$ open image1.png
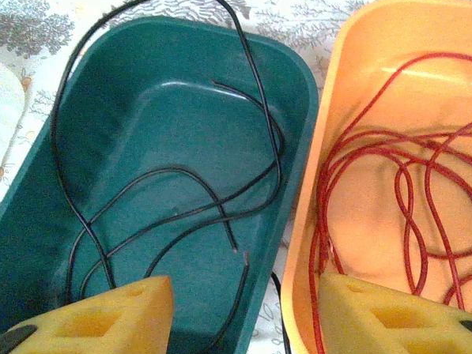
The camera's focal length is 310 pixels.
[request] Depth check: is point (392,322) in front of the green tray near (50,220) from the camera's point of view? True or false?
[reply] true
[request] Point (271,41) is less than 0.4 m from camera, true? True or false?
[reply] true
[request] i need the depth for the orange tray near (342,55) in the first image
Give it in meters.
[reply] 0.204 m
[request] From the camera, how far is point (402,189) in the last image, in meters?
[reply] 0.221 m
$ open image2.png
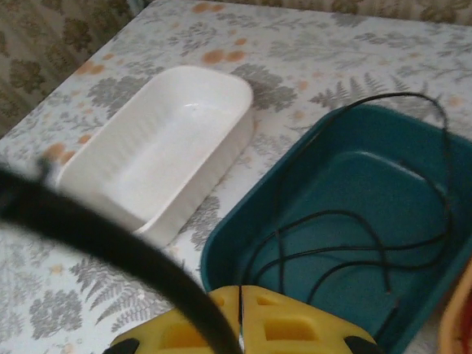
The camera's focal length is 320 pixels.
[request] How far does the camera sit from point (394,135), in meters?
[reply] 0.317 m
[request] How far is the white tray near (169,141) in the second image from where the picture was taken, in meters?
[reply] 0.449 m
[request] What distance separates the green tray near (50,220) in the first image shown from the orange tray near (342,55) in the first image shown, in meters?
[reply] 0.231 m
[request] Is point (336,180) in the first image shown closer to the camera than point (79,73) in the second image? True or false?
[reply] true
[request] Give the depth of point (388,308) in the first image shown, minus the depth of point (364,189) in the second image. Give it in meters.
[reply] -0.262 m
